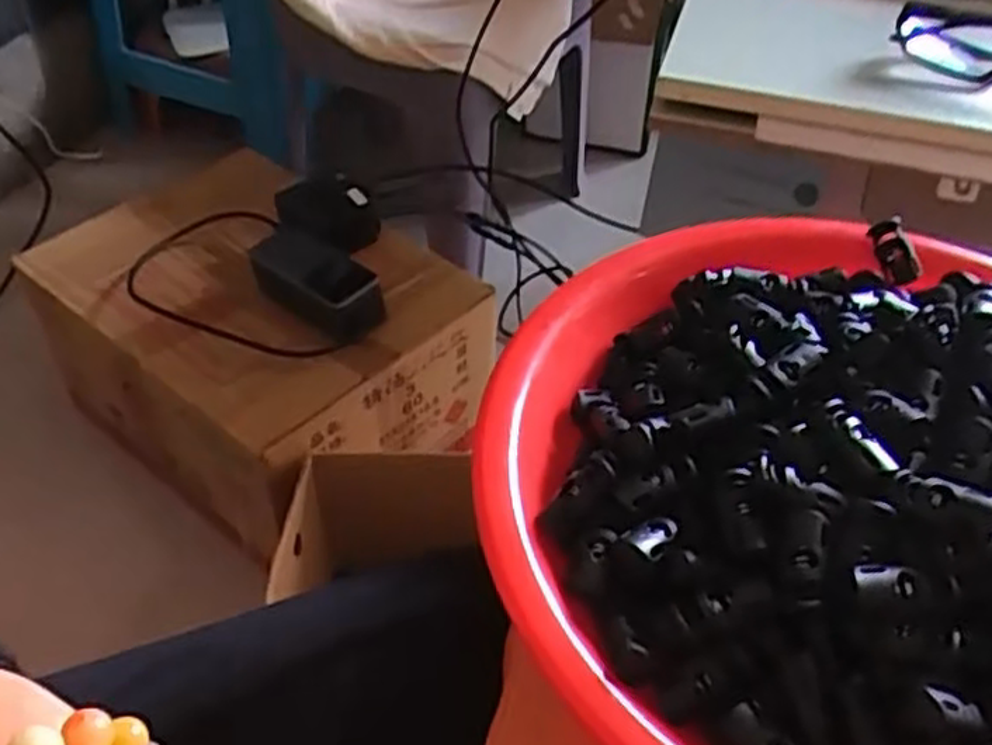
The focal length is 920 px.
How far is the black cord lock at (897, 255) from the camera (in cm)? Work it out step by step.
Opposite edges: (880, 220), (909, 284)
Real size ≈ 2.9 cm
Size in the image = √((909 - 880)² + (284 - 220)²) = 70 px
Distance from the camera = focal length · real size / size in the image = 920 · 2.9 / 70 = 38.1 cm
